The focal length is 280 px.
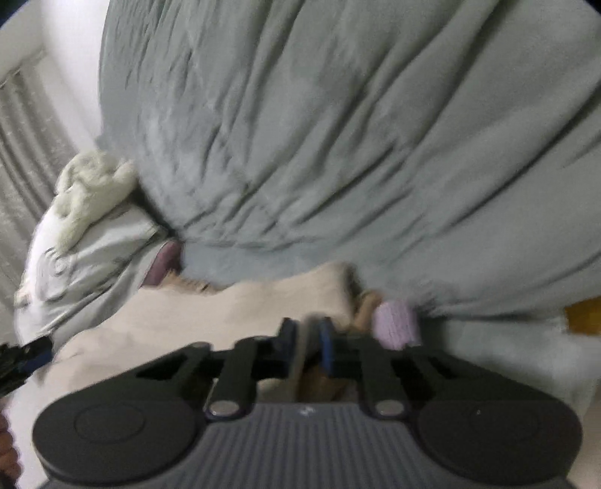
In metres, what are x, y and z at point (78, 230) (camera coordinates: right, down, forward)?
(-0.500, -0.064, 0.458)

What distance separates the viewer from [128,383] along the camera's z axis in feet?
0.18

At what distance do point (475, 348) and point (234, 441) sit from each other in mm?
148

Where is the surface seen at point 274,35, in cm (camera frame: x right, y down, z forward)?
(-1.9, -12.7, 12.1)

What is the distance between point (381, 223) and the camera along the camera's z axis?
6.52 inches

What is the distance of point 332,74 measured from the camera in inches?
4.63

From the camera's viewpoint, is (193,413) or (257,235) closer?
(193,413)

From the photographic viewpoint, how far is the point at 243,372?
0.07m

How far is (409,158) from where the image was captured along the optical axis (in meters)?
0.13

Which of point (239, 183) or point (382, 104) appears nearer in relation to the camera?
point (382, 104)

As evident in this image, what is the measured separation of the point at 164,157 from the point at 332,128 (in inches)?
11.41

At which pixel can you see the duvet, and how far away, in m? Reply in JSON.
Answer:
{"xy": [338, 131], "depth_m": 0.143}

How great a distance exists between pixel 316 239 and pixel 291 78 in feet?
0.39

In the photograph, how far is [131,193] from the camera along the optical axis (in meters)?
0.56

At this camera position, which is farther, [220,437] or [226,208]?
[226,208]

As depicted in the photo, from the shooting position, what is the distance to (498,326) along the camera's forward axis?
133mm

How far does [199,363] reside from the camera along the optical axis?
0.07 metres

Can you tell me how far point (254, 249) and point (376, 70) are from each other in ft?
0.76
